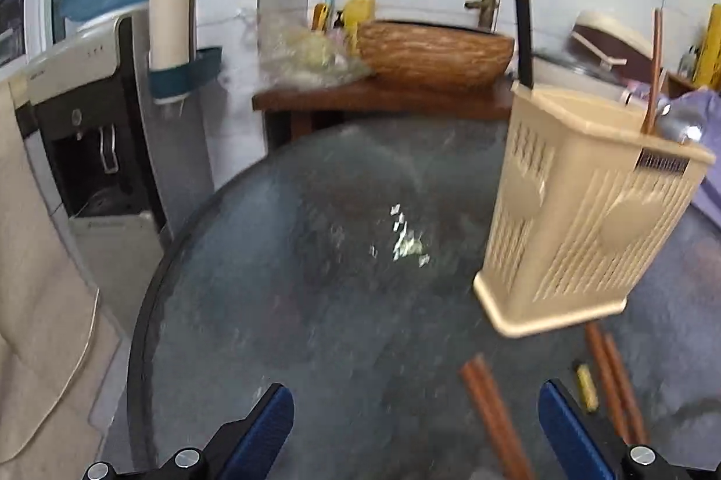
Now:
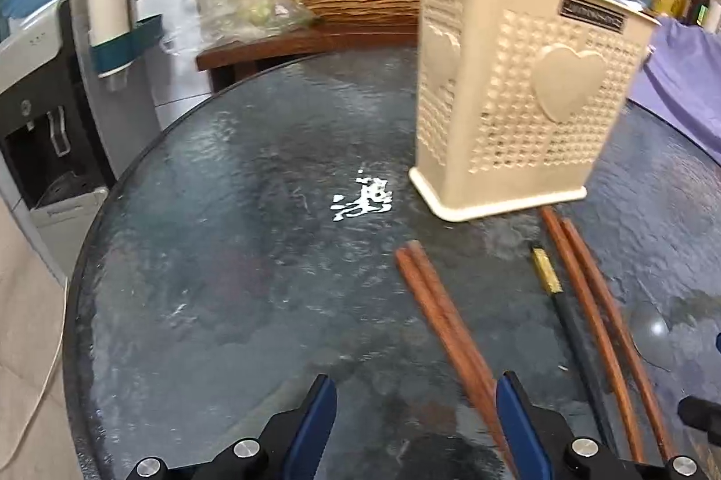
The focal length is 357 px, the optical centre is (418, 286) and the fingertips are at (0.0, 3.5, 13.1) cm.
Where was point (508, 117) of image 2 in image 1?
[573, 256]
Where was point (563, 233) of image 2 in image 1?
[604, 350]
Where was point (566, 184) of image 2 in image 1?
[610, 300]
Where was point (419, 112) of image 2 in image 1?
[492, 234]
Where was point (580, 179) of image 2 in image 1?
[623, 295]
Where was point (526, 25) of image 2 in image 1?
[606, 181]
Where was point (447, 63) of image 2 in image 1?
[529, 205]
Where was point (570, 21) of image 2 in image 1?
[643, 171]
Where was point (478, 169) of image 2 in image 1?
[540, 298]
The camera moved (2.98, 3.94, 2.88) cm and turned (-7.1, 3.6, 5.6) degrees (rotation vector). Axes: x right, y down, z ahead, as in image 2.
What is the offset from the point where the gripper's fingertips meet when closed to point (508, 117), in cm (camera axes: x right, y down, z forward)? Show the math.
Match in image 1: (573, 256)
Lens distortion: too large to triangulate
Depth: about 17.3 cm
Right of the camera: about 4.9 cm
Down from the camera: about -9.1 cm
From the fingertips = (right, down, depth) - fingertips = (4.9, -9.1, 17.3) - (0.0, 3.5, 13.1) = (4.9, -12.6, 4.2) cm
Would the fingertips close on that exact spot? no
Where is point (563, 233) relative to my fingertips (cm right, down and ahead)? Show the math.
Match in image 1: (604, 350)
Lens distortion: too large to triangulate
Depth: about 22.0 cm
Right of the camera: about 9.6 cm
Down from the camera: about -3.5 cm
From the fingertips = (right, down, depth) - fingertips = (9.6, -3.5, 22.0) - (0.0, 3.5, 13.1) = (9.6, -7.0, 8.9) cm
Would the fingertips close on that exact spot? no
